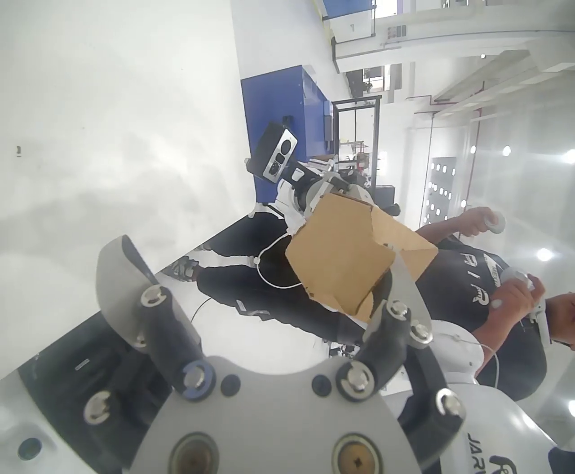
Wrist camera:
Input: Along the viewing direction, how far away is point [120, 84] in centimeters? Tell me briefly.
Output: Depth: 29.2 cm.
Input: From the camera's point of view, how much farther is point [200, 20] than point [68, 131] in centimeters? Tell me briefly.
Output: 18.6 cm more distance.
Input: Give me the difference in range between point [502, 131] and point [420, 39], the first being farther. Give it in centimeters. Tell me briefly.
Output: Around 65.4 cm, I think.
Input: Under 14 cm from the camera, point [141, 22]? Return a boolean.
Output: false
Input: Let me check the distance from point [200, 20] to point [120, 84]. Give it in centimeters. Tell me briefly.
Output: Straight line: 28.2 cm.
